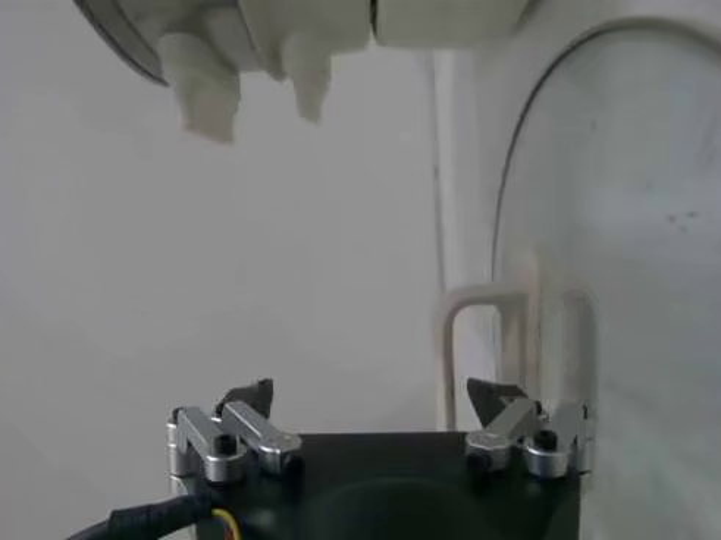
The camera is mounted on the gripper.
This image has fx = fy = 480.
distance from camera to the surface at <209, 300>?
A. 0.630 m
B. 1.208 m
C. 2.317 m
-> A. 0.630 m
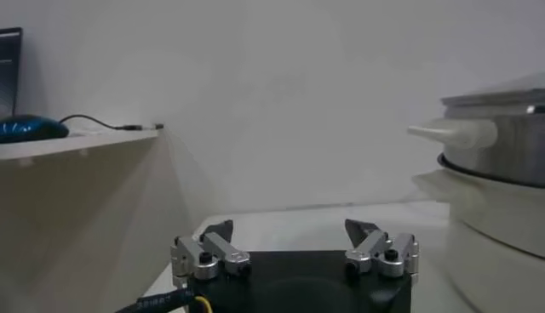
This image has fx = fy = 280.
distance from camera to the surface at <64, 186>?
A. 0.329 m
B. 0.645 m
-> B. 0.645 m
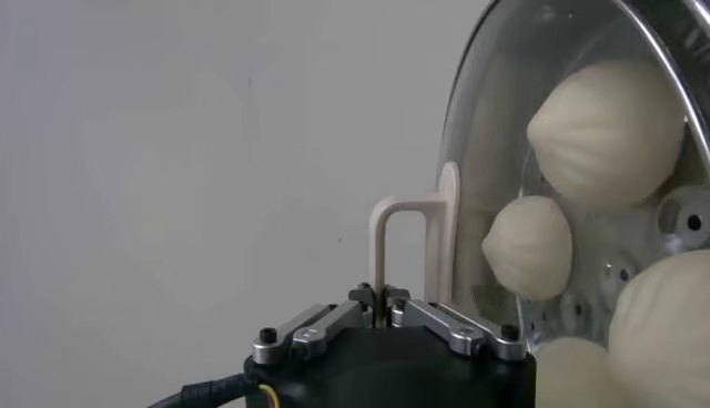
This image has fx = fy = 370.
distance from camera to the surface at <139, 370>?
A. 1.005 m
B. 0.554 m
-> B. 0.554 m
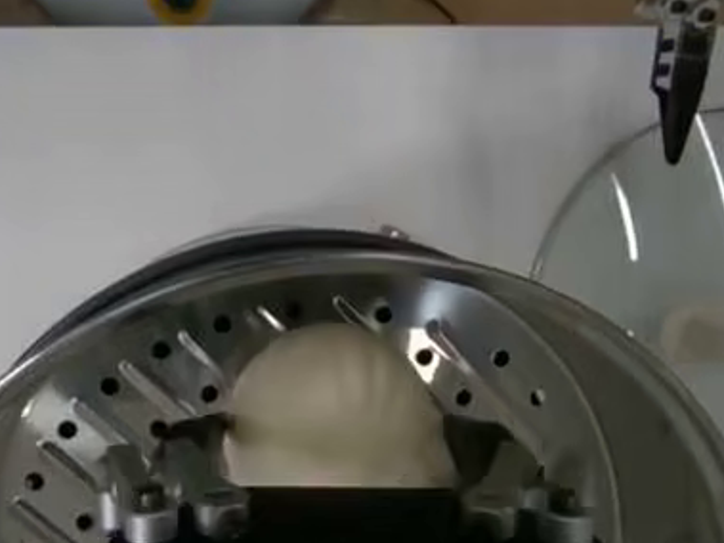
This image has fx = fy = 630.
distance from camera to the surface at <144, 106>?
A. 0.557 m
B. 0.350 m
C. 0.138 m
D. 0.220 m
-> B. 0.350 m
